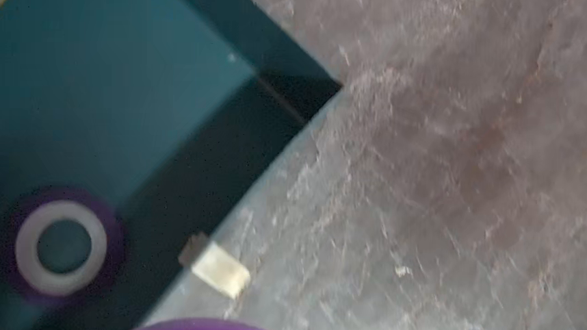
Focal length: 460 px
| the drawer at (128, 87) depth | 9.5 in |
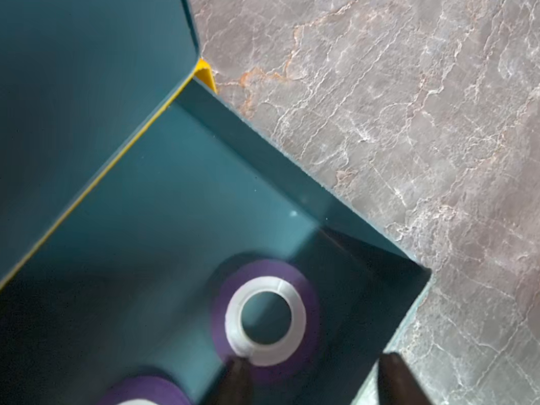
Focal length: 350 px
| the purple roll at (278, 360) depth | 6.9 in |
